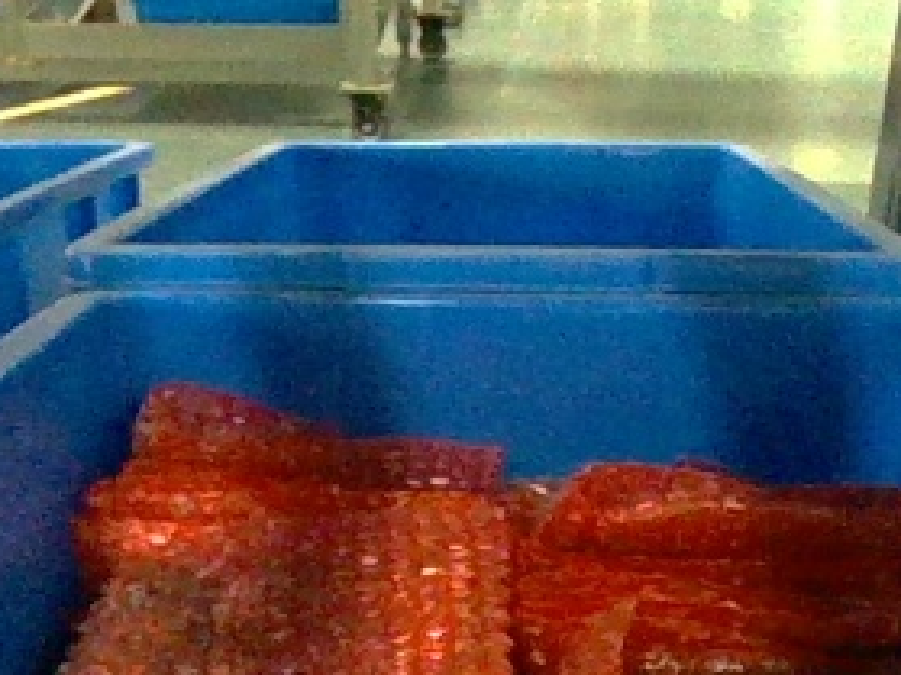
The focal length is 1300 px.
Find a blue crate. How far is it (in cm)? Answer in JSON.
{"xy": [311, 218], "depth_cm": 91.5}
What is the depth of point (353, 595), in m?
0.407
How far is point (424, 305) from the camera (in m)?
0.508
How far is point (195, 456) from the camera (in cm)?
46.6
